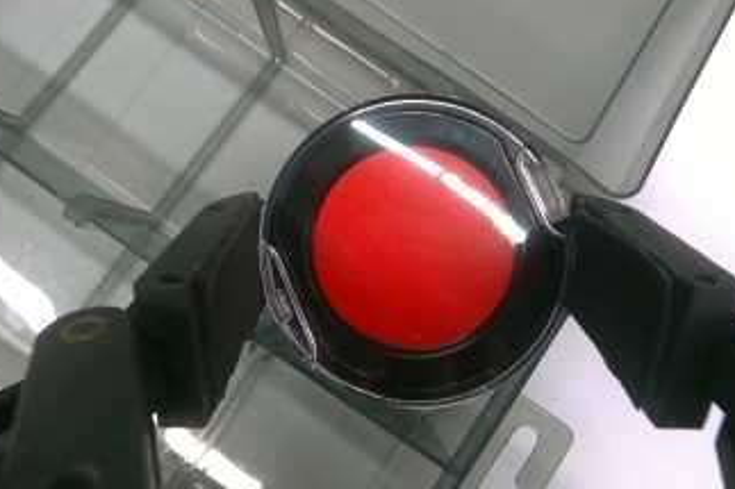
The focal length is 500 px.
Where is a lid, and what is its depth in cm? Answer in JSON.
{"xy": [567, 28], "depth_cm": 15.5}
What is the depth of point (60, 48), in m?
0.14
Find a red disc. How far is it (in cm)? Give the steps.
Location: (417, 233)
Edges: (343, 177), (486, 320)
Size in the image = √((486 − 343)² + (320 − 177)²) = 202 px
Physical size ≈ 3.5 cm
Depth = focal length × physical size / size in the image = 500 × 3.5 / 202 = 8.7 cm
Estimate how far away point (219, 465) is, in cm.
13.5
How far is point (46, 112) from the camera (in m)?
0.14
